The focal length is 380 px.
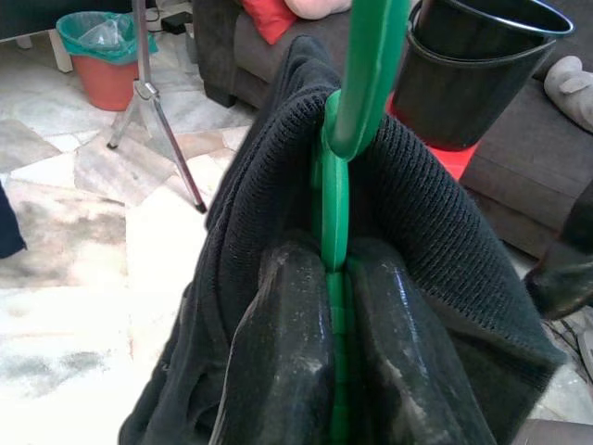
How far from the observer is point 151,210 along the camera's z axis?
3.614 feet

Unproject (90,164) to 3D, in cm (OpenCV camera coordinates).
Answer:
(-66.4, -18.3, 116.9)

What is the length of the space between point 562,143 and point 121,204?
50.17 inches

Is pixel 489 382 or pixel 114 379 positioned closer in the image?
pixel 489 382

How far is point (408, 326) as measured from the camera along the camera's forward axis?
0.061 metres

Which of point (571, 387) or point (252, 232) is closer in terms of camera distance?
point (252, 232)

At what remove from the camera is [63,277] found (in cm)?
91.0

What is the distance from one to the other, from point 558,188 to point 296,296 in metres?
1.236

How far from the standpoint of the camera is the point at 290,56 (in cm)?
15.1

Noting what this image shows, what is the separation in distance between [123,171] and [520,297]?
1.267 metres

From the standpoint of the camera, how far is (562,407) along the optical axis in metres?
1.009

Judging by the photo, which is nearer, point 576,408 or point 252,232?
point 252,232

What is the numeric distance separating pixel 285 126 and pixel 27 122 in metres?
1.495

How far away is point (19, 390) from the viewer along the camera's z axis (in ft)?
2.438

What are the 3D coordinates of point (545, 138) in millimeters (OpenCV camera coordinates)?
(693, -238, 1055)

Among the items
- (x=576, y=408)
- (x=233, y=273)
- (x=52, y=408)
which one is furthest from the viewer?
(x=576, y=408)

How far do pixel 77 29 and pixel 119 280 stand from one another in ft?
3.051

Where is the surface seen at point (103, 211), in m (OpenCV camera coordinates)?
(-0.566, -0.031, 1.063)

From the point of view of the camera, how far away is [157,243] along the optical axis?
1035 mm

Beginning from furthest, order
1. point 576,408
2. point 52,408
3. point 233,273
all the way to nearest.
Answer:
point 576,408 → point 52,408 → point 233,273

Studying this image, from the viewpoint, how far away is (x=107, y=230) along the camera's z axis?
3.361 feet

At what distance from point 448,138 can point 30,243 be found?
1059 millimetres

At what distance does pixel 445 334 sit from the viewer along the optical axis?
0.213 ft
